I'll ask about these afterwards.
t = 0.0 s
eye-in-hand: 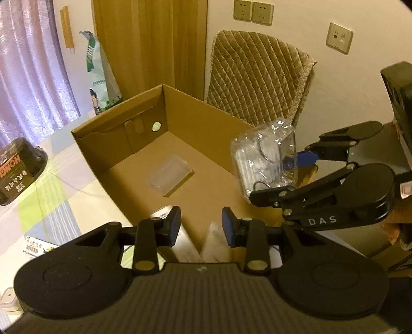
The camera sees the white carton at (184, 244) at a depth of 8.4 in.
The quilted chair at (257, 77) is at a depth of 25.3 in.
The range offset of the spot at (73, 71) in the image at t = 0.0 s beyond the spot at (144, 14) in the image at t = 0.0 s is 12.2 in.
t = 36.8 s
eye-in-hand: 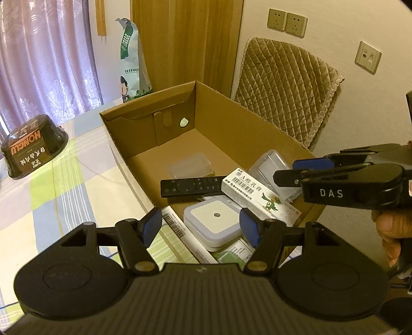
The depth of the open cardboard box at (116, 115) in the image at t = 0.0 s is 12.8 in.
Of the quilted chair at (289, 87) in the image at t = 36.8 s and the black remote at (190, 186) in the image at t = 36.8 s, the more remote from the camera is the quilted chair.
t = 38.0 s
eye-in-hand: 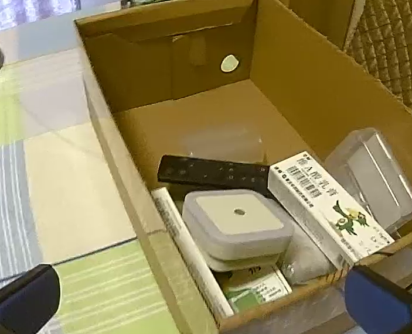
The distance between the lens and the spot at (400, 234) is 13.2 in.
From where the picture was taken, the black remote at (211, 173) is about 15.3 in away.
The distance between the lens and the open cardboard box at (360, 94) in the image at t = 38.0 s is 14.2 in.
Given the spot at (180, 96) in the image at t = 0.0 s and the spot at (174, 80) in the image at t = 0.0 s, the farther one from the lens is the spot at (174, 80) in the image at t = 0.0 s.
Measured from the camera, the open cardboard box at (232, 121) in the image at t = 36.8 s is 13.8 in away.
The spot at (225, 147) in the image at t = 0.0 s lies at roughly 13.7 in from the camera.
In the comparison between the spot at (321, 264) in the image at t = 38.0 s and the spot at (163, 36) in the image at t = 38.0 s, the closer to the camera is the spot at (321, 264) in the image at t = 38.0 s.
